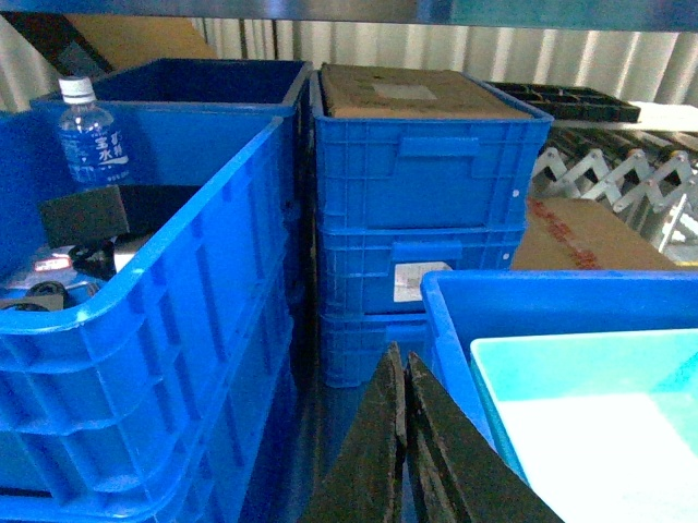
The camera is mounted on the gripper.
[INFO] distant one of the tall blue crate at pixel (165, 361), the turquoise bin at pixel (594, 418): The turquoise bin
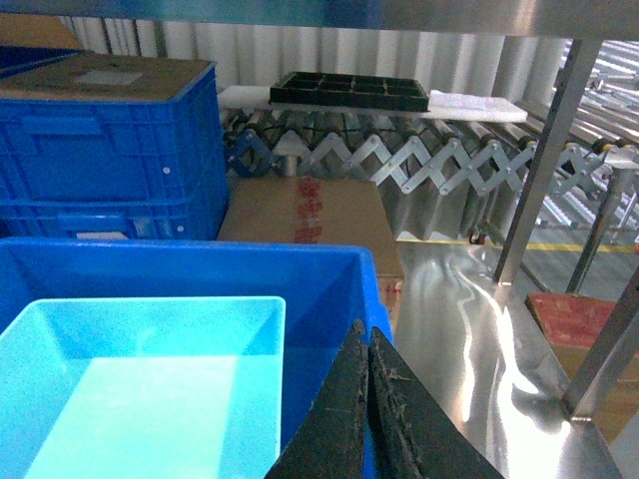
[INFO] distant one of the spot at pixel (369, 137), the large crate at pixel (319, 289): The spot at pixel (369, 137)
